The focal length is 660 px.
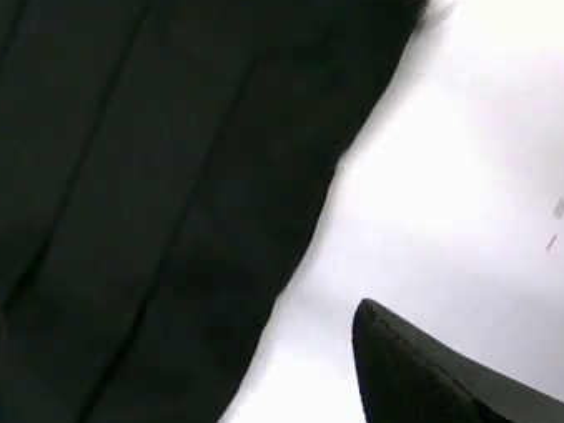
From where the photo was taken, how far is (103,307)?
23.4cm

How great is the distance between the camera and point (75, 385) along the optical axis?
237 mm

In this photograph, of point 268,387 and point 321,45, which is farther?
point 268,387

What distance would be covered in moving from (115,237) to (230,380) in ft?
0.222

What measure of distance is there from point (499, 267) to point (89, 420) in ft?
0.530

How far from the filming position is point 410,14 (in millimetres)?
217

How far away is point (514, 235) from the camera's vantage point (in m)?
0.238

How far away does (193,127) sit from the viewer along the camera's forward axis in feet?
0.749

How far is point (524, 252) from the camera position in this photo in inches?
9.42

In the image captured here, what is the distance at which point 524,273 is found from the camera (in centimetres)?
24.1

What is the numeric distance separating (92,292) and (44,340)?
0.026 m

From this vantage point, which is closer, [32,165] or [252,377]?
[32,165]

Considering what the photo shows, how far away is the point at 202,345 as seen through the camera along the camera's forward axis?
0.779 ft

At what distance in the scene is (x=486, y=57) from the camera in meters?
0.227

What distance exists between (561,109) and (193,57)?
12.4cm

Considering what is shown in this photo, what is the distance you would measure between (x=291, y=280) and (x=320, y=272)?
0.011m

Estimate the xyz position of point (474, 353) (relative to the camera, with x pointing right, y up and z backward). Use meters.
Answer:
(0.070, -0.052, -0.247)

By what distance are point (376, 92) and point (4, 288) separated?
15.1 centimetres

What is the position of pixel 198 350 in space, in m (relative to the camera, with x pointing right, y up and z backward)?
(-0.031, -0.051, -0.238)

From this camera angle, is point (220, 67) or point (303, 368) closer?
point (220, 67)

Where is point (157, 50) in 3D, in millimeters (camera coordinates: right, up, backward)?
(-44, 56, -225)
